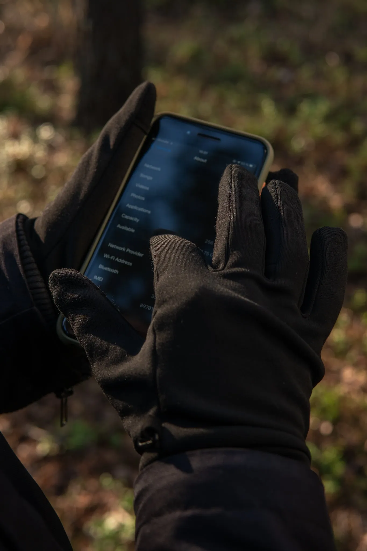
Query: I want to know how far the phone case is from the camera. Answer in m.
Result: Somewhere near 0.396 m.
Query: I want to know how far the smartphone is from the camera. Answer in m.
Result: Somewhere near 0.392 m.
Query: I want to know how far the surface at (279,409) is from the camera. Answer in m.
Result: Somewhere near 0.297 m.
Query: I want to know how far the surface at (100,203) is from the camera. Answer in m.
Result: Somewhere near 0.384 m.
